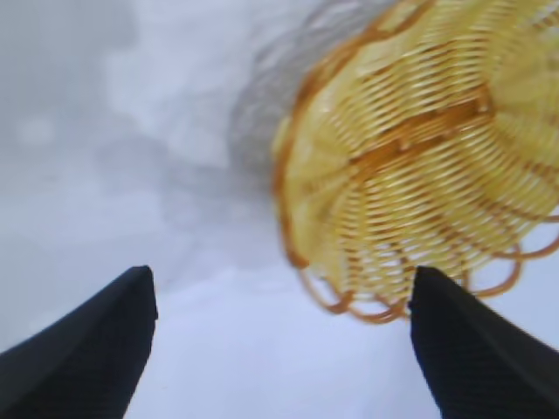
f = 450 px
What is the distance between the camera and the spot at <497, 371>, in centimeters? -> 8.0 centimeters
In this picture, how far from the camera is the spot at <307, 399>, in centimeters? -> 25.5 centimeters
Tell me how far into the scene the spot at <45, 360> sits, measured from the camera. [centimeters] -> 7.7 centimeters
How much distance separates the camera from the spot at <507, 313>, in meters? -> 0.297 meters
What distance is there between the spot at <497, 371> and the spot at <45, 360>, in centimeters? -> 7.8 centimeters
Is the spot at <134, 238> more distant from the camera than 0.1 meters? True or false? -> true
